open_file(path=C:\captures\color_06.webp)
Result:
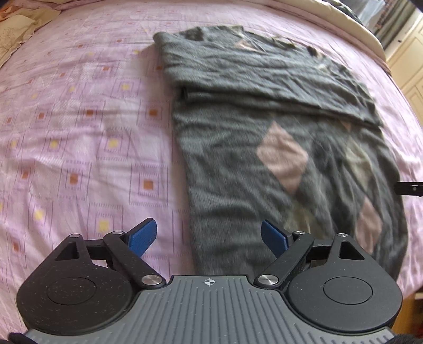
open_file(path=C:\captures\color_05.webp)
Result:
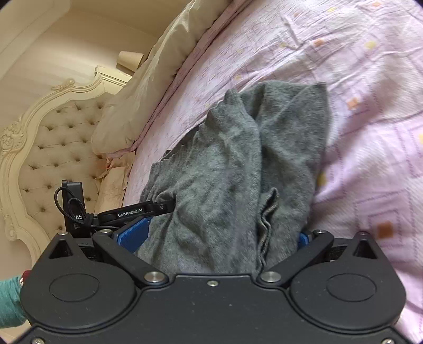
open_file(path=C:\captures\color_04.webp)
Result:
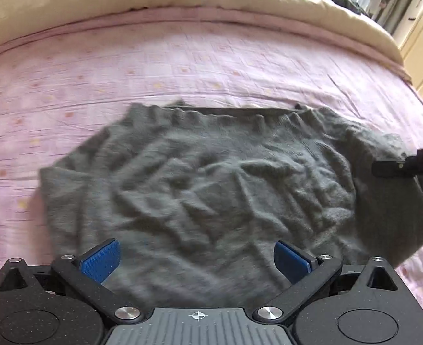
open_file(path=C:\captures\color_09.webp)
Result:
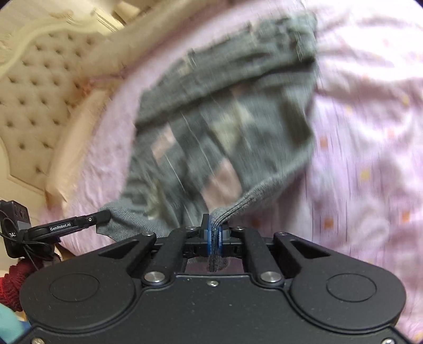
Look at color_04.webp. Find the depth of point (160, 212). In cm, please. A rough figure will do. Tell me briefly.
About 20 centimeters from the camera.
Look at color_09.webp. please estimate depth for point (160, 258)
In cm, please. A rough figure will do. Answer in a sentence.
The camera is 7 centimeters from point (160, 258).
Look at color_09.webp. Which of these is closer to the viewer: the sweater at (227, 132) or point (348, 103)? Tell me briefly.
Point (348, 103), I think.
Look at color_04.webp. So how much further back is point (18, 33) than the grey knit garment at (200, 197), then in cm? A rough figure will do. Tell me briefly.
Just about 12 centimeters.
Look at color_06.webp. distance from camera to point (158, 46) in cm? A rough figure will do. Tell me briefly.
Estimated at 24 centimeters.
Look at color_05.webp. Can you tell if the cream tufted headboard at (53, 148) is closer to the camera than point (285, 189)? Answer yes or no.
No
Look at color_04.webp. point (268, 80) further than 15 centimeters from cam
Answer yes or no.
Yes
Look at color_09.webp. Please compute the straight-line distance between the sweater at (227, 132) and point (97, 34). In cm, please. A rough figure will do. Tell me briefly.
Straight line: 165 centimeters.
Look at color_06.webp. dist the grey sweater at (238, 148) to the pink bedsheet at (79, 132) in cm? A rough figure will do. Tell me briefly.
Around 18 centimeters, point to point.
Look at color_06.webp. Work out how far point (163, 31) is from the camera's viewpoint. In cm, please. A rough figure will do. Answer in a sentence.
It's about 28 centimeters away.
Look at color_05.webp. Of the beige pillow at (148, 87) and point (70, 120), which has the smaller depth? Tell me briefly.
Going with the beige pillow at (148, 87).
